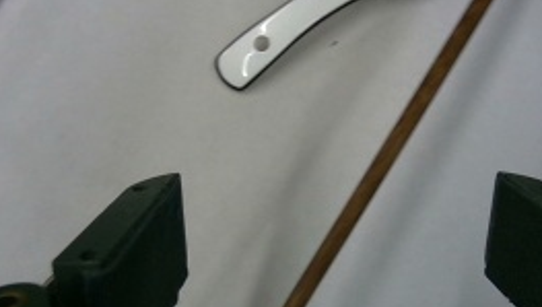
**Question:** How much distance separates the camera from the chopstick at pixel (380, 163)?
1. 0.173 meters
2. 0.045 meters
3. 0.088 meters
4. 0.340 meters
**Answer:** 1

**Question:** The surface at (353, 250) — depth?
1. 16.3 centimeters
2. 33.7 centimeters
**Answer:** 1

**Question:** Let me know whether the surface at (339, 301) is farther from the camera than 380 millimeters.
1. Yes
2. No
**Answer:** 2

